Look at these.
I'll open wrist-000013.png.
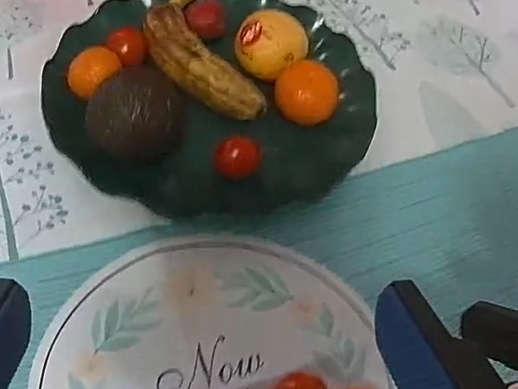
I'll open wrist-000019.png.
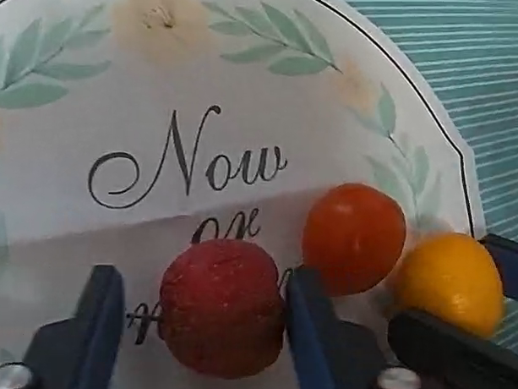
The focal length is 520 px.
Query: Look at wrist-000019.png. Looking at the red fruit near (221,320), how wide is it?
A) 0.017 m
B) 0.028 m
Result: B
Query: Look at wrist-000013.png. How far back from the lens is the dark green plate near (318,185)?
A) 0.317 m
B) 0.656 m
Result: A
